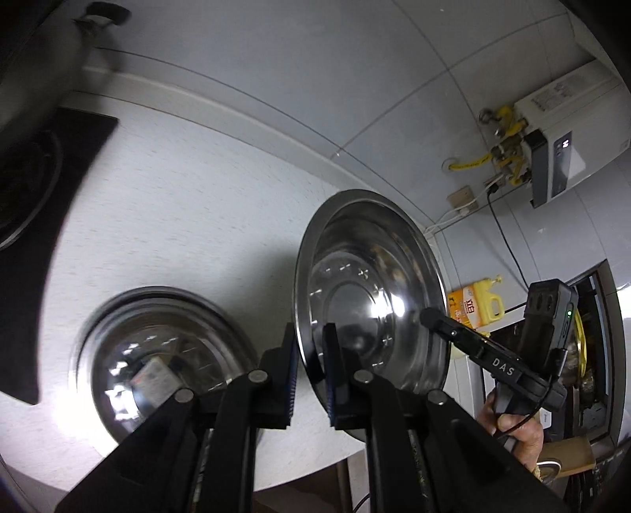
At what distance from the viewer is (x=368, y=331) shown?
0.589 ft

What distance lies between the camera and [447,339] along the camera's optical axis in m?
0.171

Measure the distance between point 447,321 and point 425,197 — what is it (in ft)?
1.924

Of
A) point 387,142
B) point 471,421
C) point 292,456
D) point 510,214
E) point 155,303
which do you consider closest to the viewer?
point 471,421

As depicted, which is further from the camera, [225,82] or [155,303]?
[225,82]

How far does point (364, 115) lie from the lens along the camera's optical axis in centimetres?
40.6

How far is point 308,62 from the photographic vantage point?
29.7 centimetres

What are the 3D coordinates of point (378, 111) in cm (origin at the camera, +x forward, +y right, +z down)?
(39.6, 12.9, -30.2)

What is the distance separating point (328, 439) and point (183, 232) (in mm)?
355

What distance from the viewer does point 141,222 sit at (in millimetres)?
243

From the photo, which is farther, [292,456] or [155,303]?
[292,456]

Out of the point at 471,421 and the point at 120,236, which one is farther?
the point at 120,236

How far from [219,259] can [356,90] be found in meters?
0.372

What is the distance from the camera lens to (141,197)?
252mm

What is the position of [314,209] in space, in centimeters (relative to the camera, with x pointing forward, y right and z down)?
(48.1, 0.4, -11.3)

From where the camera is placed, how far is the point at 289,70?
1.009 feet

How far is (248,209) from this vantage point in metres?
0.367

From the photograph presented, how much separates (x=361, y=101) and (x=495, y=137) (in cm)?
36.7

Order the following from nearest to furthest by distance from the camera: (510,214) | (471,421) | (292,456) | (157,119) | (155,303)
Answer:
1. (471,421)
2. (155,303)
3. (292,456)
4. (157,119)
5. (510,214)

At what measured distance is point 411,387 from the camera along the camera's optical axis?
163mm

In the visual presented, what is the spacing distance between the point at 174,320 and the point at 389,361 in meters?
0.213

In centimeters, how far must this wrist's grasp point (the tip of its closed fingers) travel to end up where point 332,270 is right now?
5.2

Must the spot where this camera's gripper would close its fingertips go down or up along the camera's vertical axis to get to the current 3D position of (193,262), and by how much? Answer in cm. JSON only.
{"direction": "up", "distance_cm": 3.8}

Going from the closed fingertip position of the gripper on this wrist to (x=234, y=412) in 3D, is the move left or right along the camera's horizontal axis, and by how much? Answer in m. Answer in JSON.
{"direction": "left", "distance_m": 0.022}

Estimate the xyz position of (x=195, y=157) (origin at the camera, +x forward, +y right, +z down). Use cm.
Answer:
(33.1, -18.9, -17.4)

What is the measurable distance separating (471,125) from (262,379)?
621 mm

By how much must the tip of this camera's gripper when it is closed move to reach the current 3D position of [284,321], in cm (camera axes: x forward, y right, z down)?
(20.3, -3.8, 4.3)
